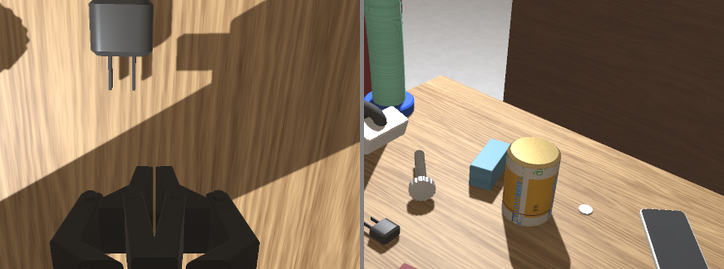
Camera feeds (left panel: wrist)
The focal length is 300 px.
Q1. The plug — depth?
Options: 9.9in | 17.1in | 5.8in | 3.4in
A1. 5.8in

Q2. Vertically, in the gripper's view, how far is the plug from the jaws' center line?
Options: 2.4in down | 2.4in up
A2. 2.4in up

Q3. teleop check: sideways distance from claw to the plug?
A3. 0.6in to the left

